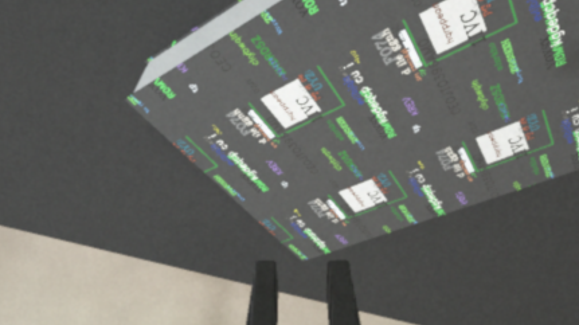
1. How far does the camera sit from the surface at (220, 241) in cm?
33.5 cm
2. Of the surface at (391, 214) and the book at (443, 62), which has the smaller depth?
The book at (443, 62)
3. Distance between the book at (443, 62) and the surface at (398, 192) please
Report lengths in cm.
8.5 cm
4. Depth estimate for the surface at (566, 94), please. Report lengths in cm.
18.8 cm
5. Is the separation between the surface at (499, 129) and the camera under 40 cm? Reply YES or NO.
YES
